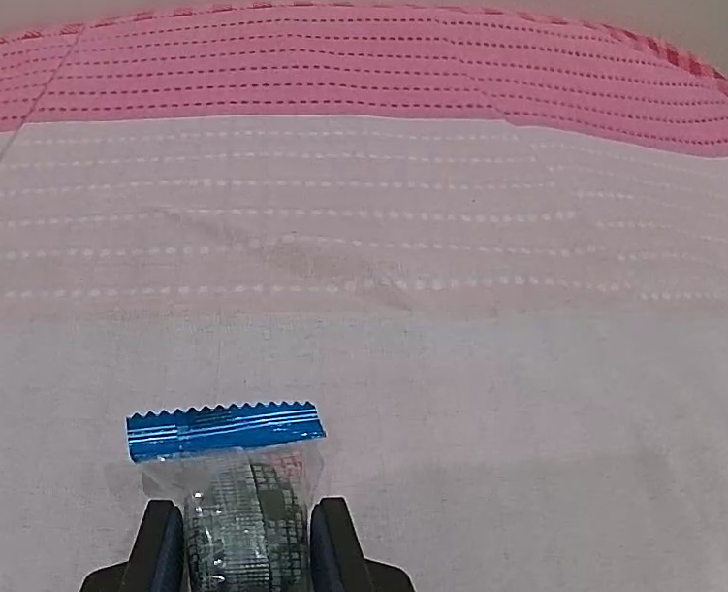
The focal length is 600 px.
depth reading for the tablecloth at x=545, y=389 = 15.9 cm
